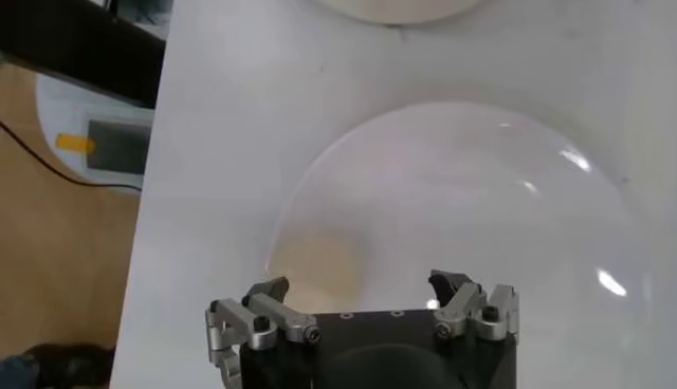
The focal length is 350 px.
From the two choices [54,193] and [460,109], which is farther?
[54,193]

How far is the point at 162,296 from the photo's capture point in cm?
32.0

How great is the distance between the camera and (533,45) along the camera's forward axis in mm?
326

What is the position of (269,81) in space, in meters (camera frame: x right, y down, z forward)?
(-0.068, -0.113, 0.328)

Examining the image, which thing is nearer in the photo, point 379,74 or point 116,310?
point 379,74

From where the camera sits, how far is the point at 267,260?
0.307 m

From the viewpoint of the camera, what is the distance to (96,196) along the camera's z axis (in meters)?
1.093

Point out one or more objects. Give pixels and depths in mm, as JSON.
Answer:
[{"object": "baozi", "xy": [318, 259], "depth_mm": 309}, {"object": "plate", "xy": [476, 189], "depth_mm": 313}]

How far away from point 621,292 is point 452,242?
15.6 centimetres

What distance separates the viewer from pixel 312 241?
0.307 m

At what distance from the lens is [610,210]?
0.310 metres

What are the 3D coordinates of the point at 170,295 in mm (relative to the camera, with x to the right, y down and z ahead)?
(-158, 87, 320)

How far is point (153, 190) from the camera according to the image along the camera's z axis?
32.5 cm

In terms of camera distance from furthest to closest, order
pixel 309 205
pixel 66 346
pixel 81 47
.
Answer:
pixel 66 346
pixel 81 47
pixel 309 205

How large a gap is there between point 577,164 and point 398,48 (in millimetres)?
195

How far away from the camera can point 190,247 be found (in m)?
0.322

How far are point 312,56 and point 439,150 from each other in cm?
14.8

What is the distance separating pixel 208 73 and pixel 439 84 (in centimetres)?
21.8
